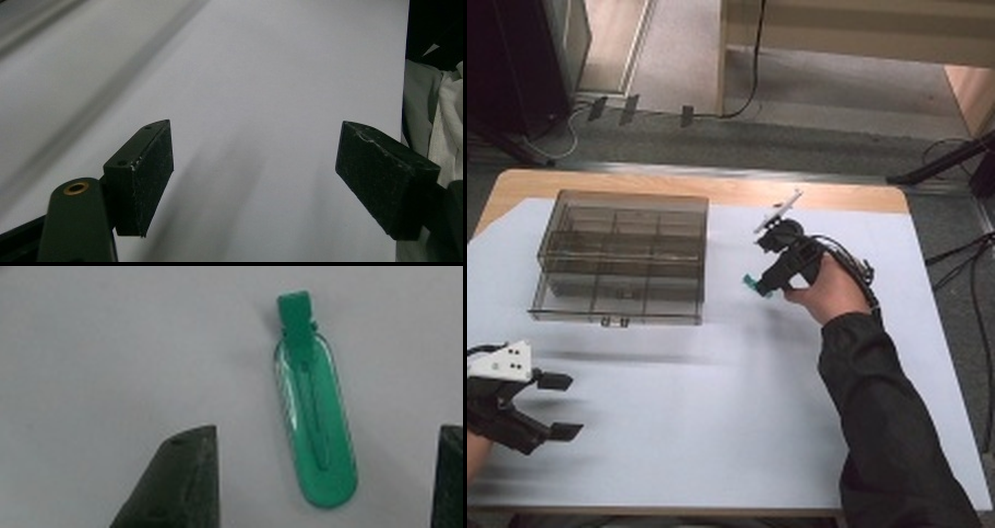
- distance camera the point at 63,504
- approximately 14.4 cm
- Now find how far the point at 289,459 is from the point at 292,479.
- approximately 0.5 cm
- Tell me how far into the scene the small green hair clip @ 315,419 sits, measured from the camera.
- approximately 13.5 cm
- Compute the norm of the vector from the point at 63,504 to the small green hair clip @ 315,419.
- approximately 6.9 cm
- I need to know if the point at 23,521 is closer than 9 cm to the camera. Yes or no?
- no
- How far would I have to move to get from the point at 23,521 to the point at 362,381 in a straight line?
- approximately 9.6 cm
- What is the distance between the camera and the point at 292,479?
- approximately 13.7 cm
